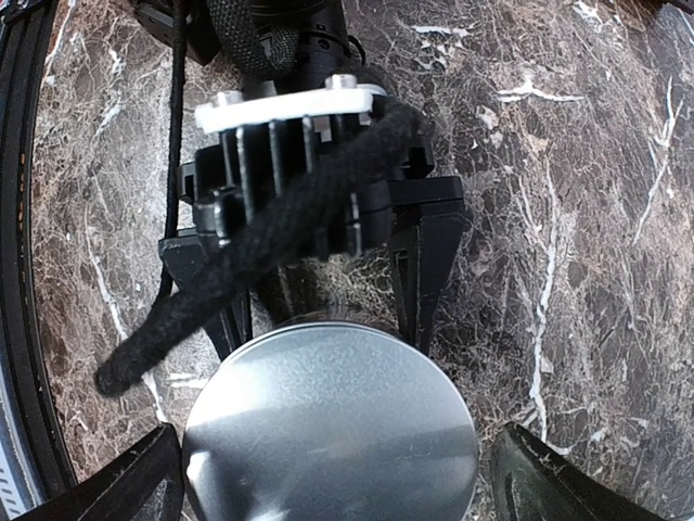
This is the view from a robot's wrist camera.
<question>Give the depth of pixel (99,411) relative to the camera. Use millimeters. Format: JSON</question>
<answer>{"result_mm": 203}</answer>
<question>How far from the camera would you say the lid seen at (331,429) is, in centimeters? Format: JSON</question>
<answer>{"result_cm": 8.8}</answer>
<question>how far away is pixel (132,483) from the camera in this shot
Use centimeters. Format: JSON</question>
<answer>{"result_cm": 6.6}</answer>
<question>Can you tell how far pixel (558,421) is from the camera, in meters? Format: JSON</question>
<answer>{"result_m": 0.193}</answer>
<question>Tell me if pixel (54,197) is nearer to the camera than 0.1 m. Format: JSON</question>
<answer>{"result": false}</answer>
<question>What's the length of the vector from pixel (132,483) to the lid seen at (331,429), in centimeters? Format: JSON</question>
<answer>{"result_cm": 5.1}</answer>
